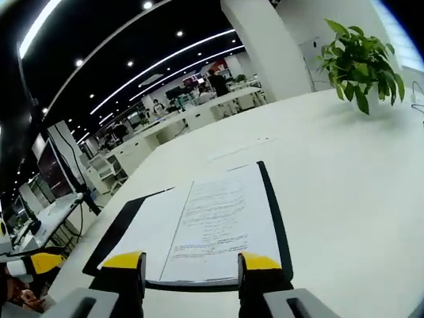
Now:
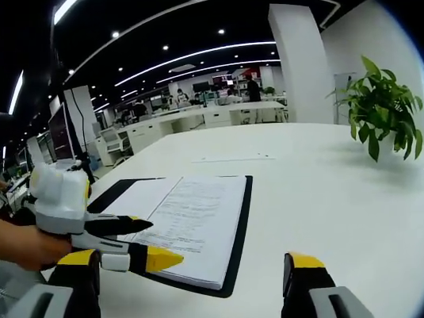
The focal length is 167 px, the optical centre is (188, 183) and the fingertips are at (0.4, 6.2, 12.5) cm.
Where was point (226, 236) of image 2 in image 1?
[266, 223]
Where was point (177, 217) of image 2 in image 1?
[207, 221]
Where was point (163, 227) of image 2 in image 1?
[197, 236]
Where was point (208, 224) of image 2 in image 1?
[242, 217]
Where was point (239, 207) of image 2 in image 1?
[264, 192]
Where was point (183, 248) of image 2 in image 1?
[227, 249]
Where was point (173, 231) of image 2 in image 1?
[210, 235]
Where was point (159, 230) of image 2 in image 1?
[194, 239]
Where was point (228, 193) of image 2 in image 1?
[248, 183]
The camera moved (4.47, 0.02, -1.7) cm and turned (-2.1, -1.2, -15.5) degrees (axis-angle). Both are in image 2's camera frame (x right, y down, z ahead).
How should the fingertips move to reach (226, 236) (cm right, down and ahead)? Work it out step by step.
In image 1: (266, 223)
Lens distortion: too large to triangulate
Depth by eye ≈ 25.2 cm
Right of the camera ≈ 6.0 cm
Down from the camera ≈ 8.5 cm
Offset = (right, down, depth) - fingertips = (6.0, 8.5, 25.2) - (0.4, 6.2, 12.5) = (5.6, 2.3, 12.7) cm
Between the fingers? no
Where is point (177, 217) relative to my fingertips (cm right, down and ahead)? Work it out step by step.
In image 1: (207, 221)
Lens distortion: small
Without the rotation = (207, 221) rotated by (2.1, 1.2, 15.5) degrees = (200, 219)
Parallax in x = 200 - 177 = 23 px
Pixels from centre = 200 - 188 = 12 px
Depth = (focal length * move right - pixels from centre * move ahead) / parallax = (167 * 4.47 - 12 * (-1.7)) / 23 = (746.49 - (-20.4)) / 23 = 766.89 / 23 = 33.3 cm
Right of the camera ≈ -2.3 cm
Down from the camera ≈ 7.0 cm
Offset = (right, down, depth) - fingertips = (-2.3, 7.0, 33.3) - (0.4, 6.2, 12.5) = (-2.7, 0.8, 20.8) cm
Between the fingers? no
